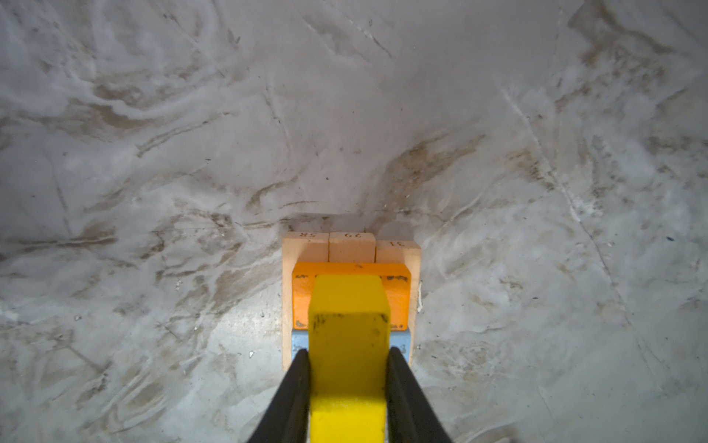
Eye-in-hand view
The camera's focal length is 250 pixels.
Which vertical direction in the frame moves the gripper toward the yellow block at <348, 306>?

up

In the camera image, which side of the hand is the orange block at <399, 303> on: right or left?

right

